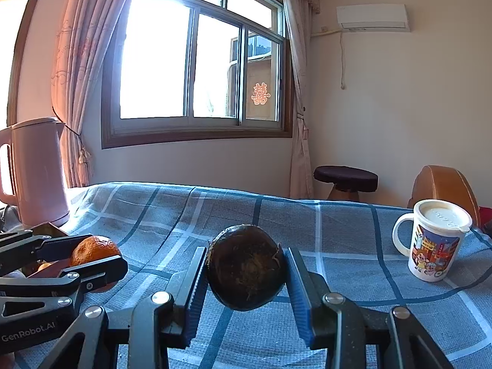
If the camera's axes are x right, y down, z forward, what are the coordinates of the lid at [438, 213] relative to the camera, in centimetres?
28.5, 3.0, 25.2
